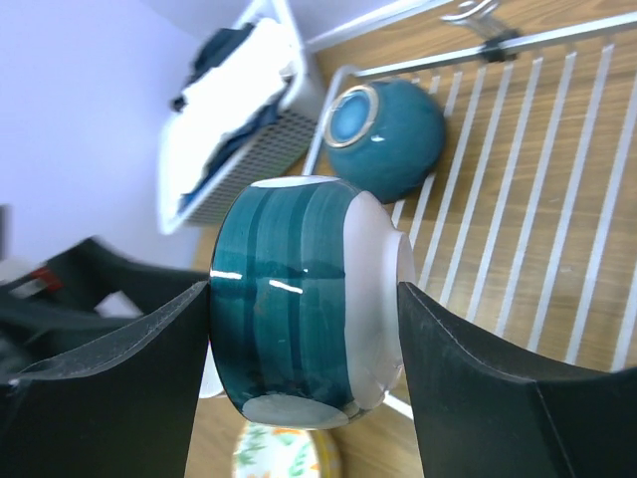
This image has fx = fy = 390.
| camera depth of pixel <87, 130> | 26 inches. |
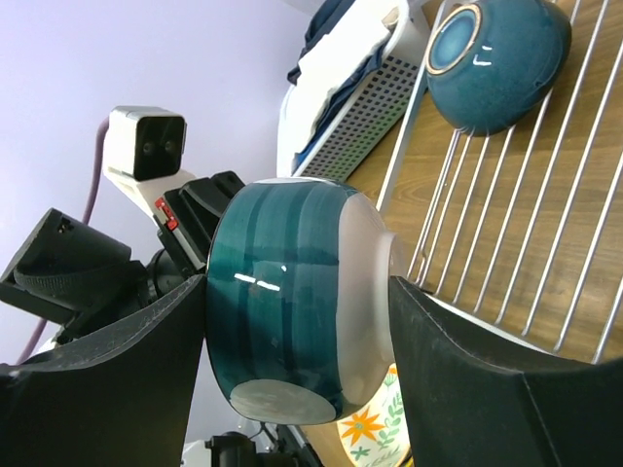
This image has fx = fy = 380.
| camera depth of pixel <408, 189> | 20 inches. |
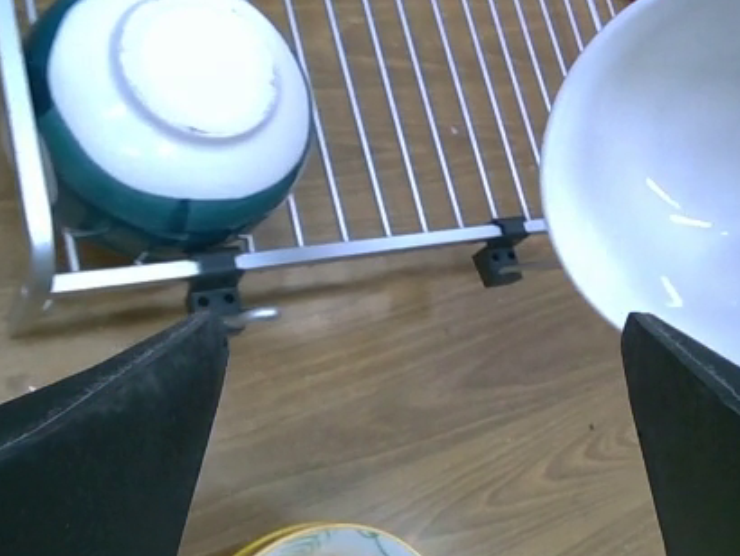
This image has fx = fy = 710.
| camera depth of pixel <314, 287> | 15 inches. |
